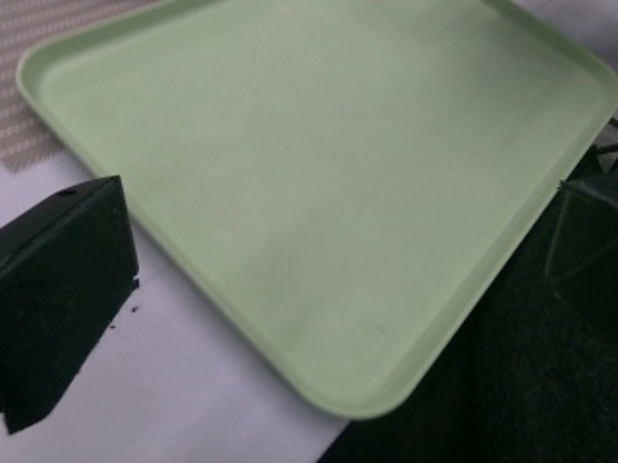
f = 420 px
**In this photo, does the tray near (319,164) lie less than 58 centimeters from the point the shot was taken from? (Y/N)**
Y

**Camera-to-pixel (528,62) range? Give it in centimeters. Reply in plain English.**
34.9 centimeters from the camera.

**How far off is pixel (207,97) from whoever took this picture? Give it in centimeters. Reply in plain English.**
25.4 centimeters.

